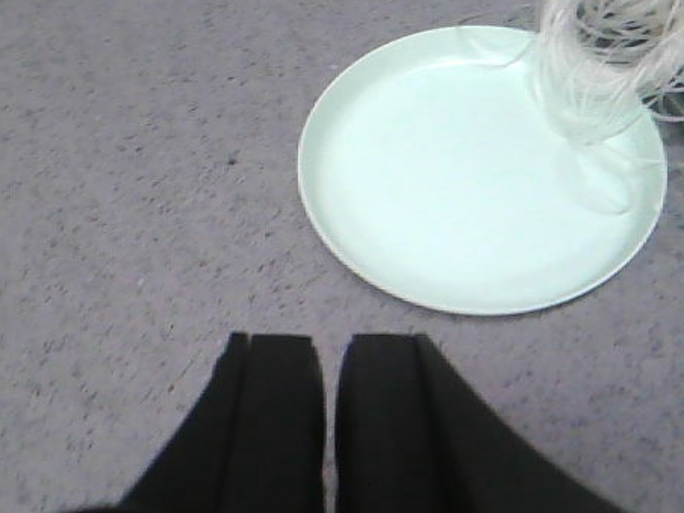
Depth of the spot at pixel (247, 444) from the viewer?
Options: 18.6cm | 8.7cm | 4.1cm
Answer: 8.7cm
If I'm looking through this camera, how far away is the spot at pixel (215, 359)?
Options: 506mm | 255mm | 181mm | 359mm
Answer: 359mm
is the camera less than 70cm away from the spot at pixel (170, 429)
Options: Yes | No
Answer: Yes
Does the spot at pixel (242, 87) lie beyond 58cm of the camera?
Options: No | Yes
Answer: No
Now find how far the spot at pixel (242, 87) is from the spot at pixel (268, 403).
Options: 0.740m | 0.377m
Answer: 0.377m
